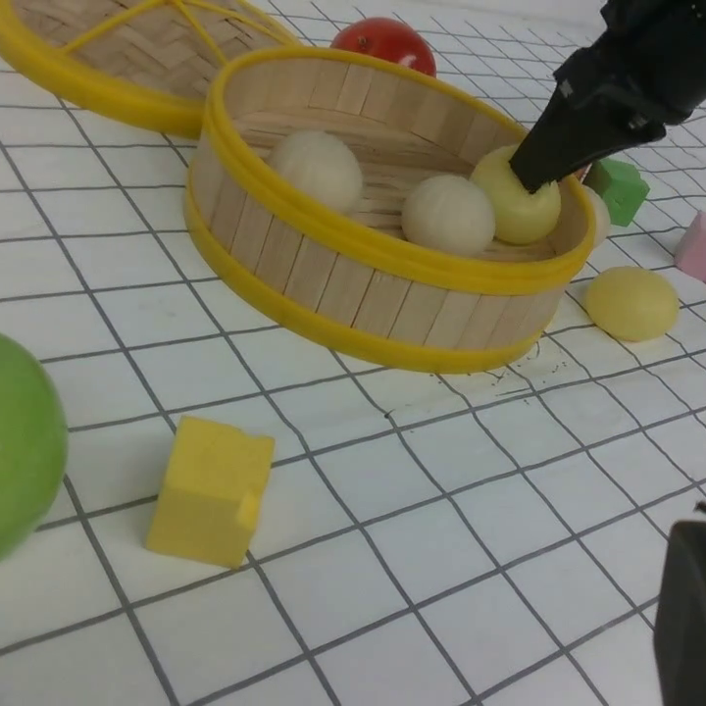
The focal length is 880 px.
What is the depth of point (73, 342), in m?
0.368
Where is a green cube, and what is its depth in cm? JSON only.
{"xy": [613, 177], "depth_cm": 62.2}
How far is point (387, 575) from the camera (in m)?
0.335
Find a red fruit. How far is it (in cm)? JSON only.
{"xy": [378, 37], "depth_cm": 56.2}
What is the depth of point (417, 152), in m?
0.551
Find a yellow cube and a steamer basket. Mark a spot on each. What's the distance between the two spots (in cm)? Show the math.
Yellow cube: at (204, 523), depth ≈ 29.8 cm
Steamer basket: at (413, 307), depth ≈ 40.9 cm
Gap in the image plane ≈ 10.8 cm
Depth gap = 40.9 - 29.8 = 11.1 cm
Straight-line distance = √(gap in the image plane² + depth gap²) = √(10.8² + 11.1²) = 15.5 cm
